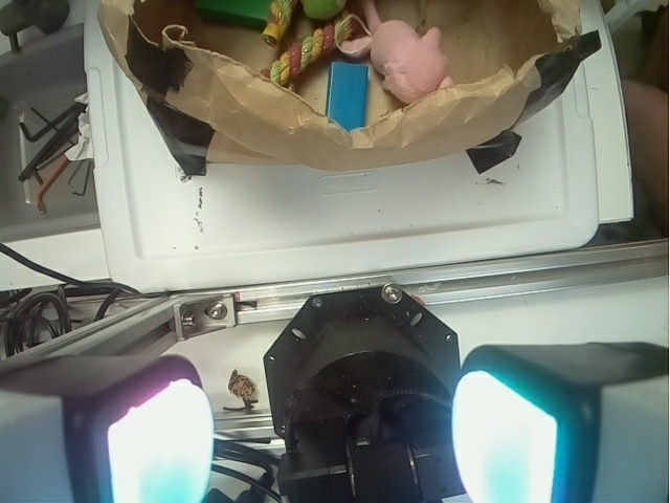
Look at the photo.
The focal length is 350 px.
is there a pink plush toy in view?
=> Yes, there is.
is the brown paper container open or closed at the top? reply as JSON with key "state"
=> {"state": "open"}
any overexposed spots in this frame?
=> Yes, the glowing faces of the two gripper fingers at the bottom are blown out to near white.
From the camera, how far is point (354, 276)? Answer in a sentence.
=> The camera is 301 millimeters from point (354, 276).
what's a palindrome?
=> A palindrome is a word or phrase that reads the same forwards and backwards, like "level".
